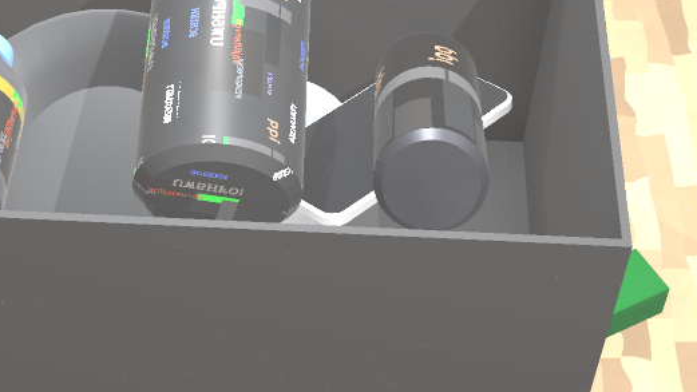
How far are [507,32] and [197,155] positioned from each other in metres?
0.27

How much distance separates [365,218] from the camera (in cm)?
102.0

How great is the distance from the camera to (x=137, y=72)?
0.93 m

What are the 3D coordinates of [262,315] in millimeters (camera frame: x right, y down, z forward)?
(-38, 54, 777)

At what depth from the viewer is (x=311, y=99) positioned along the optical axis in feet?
3.24

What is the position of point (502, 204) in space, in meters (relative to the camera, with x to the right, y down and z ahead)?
(0.092, 0.005, 1.034)

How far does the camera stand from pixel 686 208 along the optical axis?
104.4 centimetres

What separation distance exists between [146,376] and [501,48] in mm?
315

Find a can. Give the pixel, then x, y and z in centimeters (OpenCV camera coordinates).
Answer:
(428,134), at (3.6, -2.8, 77.9)

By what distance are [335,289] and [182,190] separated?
10.0 cm

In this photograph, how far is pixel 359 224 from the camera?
1017 mm

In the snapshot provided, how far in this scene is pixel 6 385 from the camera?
82.3 centimetres

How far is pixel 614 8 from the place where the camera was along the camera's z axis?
115.4cm

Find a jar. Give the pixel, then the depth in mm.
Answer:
(225, 72), 813 mm

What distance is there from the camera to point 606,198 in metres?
0.78
